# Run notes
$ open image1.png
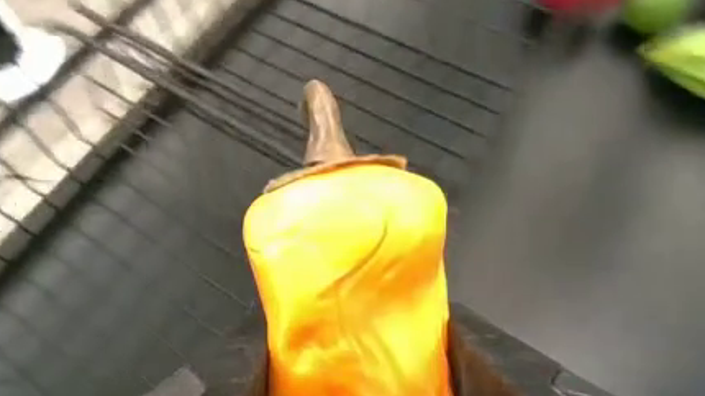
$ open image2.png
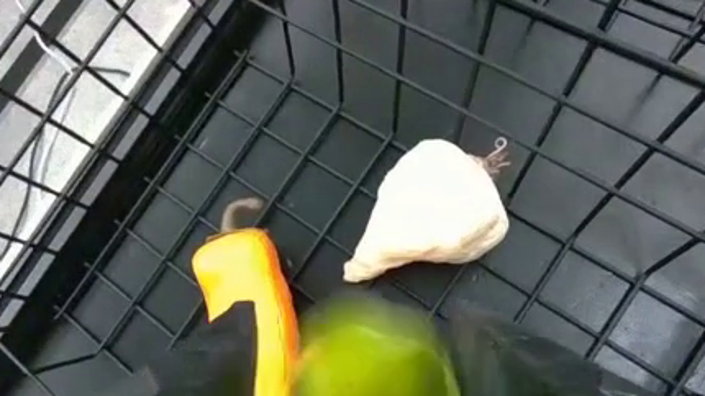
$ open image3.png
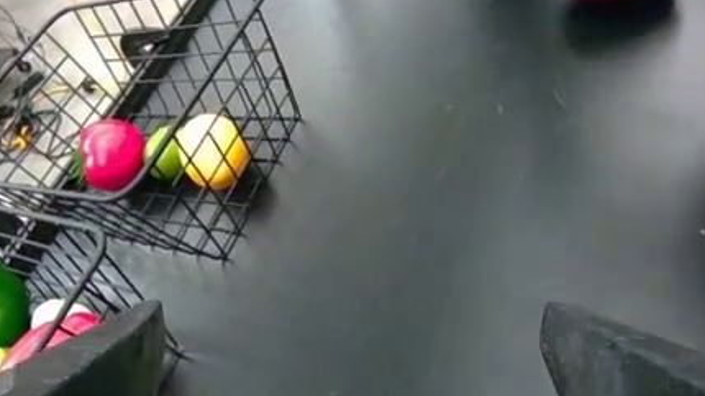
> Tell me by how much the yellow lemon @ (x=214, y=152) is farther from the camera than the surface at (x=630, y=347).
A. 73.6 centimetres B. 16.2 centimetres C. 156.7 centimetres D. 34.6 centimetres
D.
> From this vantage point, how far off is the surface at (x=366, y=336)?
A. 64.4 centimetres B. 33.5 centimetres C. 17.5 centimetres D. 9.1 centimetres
B.
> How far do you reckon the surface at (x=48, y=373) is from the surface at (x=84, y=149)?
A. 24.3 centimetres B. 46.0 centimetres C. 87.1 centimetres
B.
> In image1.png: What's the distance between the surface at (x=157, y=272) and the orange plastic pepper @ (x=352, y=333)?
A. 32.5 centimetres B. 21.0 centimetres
A.
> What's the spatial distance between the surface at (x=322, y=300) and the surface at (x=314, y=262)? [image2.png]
1.7 centimetres
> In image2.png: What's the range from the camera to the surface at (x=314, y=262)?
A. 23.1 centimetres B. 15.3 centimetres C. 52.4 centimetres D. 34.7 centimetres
A.
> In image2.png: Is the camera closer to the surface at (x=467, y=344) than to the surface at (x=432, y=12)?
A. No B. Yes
B.
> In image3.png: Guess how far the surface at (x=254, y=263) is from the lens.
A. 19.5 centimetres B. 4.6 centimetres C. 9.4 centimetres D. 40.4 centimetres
D.
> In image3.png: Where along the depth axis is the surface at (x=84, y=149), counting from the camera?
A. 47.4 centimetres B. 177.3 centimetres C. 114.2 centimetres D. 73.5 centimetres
A.
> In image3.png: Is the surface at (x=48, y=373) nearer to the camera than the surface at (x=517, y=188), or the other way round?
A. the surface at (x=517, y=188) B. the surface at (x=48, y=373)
B.
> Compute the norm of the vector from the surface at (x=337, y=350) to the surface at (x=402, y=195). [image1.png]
2.6 centimetres
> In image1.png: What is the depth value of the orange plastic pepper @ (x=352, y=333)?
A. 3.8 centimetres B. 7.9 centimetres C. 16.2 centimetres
B.
